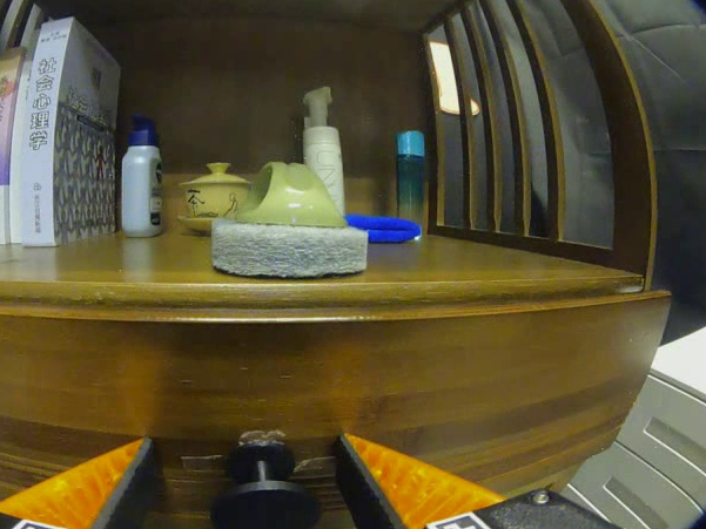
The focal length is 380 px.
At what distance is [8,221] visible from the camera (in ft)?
0.765

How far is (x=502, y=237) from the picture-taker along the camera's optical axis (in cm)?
39.5

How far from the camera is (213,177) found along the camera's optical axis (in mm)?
349

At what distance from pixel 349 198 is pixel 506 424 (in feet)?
1.297

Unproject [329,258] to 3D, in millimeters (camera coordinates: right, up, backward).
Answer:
(-10, 3, -167)

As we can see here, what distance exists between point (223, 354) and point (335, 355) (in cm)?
4.3

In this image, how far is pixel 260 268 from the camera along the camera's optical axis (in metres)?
0.158

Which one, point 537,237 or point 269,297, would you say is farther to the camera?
point 537,237

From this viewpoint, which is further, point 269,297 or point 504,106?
point 504,106

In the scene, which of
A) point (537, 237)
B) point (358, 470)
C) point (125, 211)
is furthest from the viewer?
point (537, 237)

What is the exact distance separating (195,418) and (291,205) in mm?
111

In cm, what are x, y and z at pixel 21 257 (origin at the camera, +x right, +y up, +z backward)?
(-20.2, 0.8, -17.4)

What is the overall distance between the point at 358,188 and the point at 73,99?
36.9 cm

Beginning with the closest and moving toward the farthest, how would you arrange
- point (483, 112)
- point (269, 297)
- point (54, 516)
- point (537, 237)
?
point (54, 516) < point (269, 297) < point (537, 237) < point (483, 112)

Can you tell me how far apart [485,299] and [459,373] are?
4.0 centimetres

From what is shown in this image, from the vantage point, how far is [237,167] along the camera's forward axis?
0.459m

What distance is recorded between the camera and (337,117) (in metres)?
0.492

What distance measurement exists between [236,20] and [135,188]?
345mm

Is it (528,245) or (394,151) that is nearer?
(528,245)

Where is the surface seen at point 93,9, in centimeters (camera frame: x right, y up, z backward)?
(-29.7, 40.5, -31.1)

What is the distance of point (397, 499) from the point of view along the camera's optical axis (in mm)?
101

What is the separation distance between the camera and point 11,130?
8.66 inches

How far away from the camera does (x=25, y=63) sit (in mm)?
212
